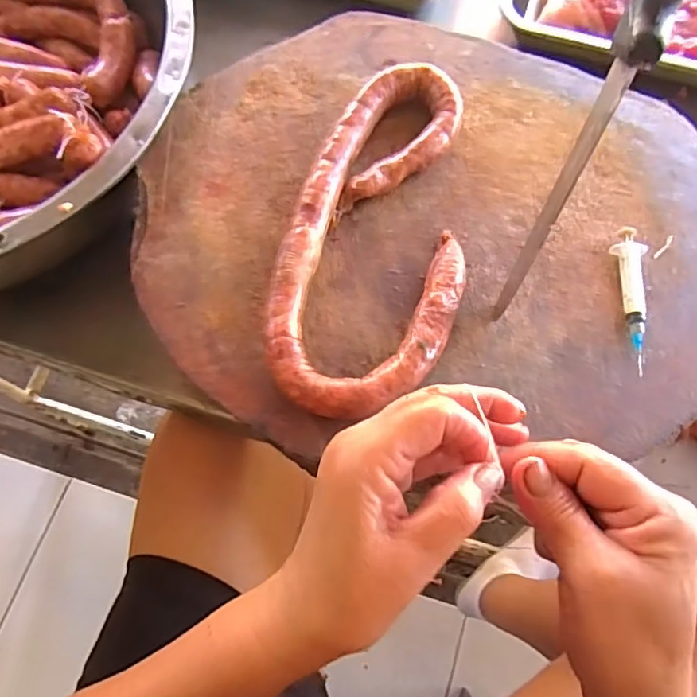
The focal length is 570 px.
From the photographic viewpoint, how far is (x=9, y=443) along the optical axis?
3.765ft

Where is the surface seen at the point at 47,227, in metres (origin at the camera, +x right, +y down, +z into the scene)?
(-0.204, -0.082, 0.400)

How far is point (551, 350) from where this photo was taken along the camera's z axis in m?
0.39

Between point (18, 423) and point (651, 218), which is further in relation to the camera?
point (18, 423)

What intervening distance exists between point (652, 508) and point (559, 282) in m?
0.21

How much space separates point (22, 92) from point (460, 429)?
0.45 m

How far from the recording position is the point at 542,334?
15.38 inches

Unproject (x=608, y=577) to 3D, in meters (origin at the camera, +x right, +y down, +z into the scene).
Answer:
(0.104, 0.092, 0.221)

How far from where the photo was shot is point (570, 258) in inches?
16.11

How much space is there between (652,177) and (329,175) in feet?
0.82

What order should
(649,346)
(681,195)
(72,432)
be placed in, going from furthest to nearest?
(72,432)
(681,195)
(649,346)

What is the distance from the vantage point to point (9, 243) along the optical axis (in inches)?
15.49

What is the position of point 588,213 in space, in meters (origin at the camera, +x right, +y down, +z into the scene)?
(0.178, -0.099, 0.420)

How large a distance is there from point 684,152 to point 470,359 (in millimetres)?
256

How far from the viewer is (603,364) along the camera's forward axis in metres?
0.38

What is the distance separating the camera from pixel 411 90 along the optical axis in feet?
1.47

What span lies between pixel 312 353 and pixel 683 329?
0.26 meters

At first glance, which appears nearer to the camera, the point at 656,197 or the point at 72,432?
the point at 656,197

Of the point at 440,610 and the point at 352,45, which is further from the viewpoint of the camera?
the point at 440,610

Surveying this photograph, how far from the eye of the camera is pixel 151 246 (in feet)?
1.40

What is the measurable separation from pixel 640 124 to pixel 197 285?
14.64 inches

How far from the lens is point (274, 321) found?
0.38 meters

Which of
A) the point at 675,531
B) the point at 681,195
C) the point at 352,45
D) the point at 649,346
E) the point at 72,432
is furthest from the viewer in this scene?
the point at 72,432
